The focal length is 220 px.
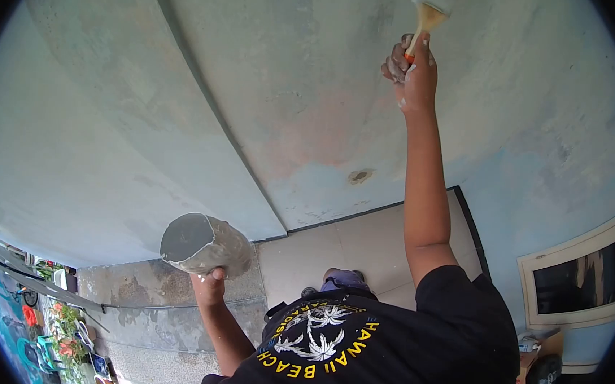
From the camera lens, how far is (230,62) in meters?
0.343

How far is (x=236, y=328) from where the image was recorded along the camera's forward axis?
0.360m

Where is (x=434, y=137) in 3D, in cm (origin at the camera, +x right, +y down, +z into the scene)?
(19.6, -8.3, 29.4)

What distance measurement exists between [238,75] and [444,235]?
48.5cm

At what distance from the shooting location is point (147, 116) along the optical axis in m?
0.361

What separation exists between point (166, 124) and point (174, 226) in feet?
0.881

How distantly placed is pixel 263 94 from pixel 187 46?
0.202m

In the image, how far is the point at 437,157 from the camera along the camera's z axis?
1.007 feet

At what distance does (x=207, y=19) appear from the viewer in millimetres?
251

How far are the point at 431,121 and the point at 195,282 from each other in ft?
1.460

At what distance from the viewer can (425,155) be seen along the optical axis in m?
0.307

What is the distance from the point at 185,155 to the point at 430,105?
55.9cm

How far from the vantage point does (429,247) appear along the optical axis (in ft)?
1.087

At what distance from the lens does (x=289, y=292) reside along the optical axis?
1.387 m

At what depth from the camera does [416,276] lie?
12.28 inches

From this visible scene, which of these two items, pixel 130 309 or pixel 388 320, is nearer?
pixel 388 320

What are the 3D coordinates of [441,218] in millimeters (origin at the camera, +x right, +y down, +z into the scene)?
(225, 45, 323)

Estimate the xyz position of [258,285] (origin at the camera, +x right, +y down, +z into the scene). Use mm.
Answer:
(-336, 646, 1413)

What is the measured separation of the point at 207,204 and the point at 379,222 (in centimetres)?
125.7
